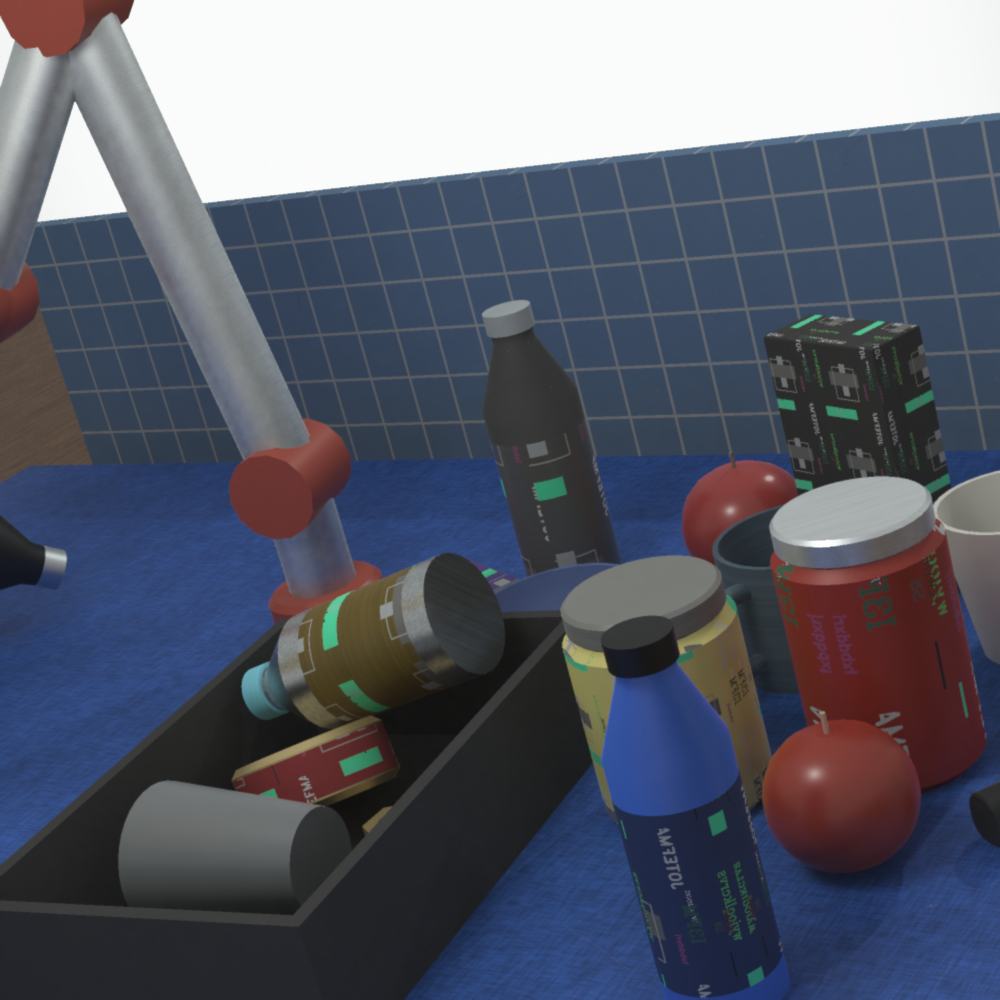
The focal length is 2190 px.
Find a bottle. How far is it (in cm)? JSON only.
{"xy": [686, 825], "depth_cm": 88.6}
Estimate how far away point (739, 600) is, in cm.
117.0
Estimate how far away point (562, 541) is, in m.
1.348
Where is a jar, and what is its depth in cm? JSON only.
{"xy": [879, 619], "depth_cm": 101.7}
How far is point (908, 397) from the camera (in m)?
1.210
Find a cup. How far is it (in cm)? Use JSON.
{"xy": [226, 850], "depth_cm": 105.1}
